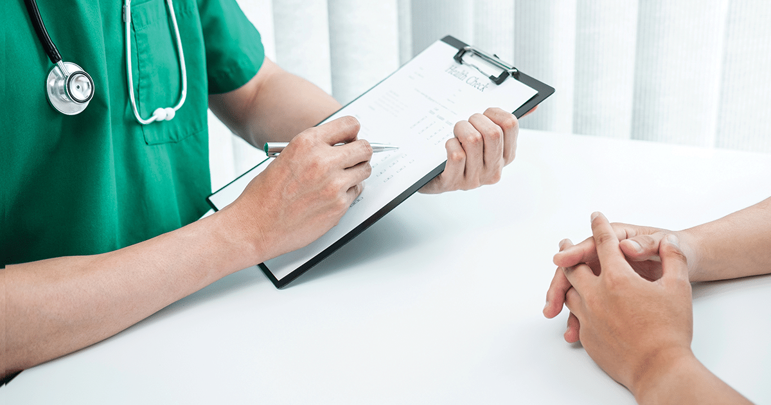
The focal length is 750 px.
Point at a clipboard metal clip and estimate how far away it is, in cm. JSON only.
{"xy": [488, 60], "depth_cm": 76.3}
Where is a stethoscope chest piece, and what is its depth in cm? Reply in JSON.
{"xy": [69, 88], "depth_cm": 67.4}
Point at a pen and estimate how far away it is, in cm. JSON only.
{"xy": [281, 145], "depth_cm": 72.8}
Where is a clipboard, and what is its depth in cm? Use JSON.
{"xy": [407, 119], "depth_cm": 75.3}
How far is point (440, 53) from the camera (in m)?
0.806
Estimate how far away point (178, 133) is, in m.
0.841
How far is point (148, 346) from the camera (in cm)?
61.0
